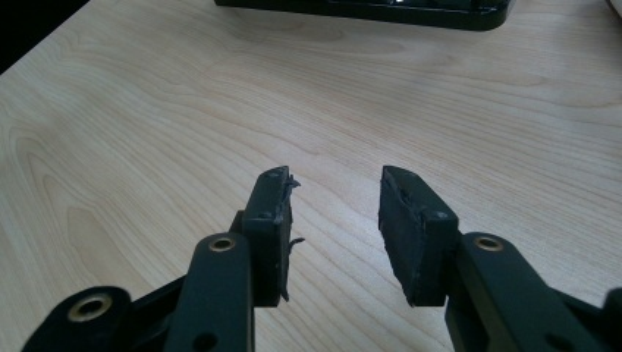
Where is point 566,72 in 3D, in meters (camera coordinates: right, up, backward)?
(0.134, 0.054, -0.165)

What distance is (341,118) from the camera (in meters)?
0.198

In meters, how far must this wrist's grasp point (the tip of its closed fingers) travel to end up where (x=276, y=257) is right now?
0.041

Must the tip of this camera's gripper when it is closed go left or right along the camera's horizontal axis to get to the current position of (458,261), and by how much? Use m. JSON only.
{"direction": "right", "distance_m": 0.024}

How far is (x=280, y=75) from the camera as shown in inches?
9.28

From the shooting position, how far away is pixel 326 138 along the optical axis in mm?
193

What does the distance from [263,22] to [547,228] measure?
25.7 cm

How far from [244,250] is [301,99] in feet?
0.533

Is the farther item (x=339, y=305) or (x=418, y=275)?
(x=339, y=305)

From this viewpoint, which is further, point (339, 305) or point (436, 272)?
point (339, 305)

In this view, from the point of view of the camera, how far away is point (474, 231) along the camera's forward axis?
14.2 cm

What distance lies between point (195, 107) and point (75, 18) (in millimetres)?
333

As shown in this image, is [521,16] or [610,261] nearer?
[610,261]

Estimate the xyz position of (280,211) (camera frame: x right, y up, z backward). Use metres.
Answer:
(-0.007, -0.009, -0.078)

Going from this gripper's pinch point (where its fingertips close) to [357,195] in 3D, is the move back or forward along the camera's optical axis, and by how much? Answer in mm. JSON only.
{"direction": "forward", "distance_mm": 56}

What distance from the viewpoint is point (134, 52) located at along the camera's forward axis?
32.8 centimetres

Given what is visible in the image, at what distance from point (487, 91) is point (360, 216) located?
99mm

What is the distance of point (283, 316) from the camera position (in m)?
0.149

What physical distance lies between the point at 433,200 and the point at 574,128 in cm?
12.2

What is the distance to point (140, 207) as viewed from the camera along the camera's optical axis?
0.704ft

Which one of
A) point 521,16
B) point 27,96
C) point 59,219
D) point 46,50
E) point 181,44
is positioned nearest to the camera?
point 521,16

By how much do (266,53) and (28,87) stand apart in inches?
12.33

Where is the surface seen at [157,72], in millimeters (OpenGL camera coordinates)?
(-140, 97, -293)

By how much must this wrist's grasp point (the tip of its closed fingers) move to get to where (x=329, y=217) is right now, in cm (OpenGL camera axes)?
(0.1, -1.3, -5.5)

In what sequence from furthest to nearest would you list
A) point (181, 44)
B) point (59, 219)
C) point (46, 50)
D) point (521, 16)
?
point (46, 50), point (181, 44), point (59, 219), point (521, 16)

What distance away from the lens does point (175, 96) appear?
26.6 cm

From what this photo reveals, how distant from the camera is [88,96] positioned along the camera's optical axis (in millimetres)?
313
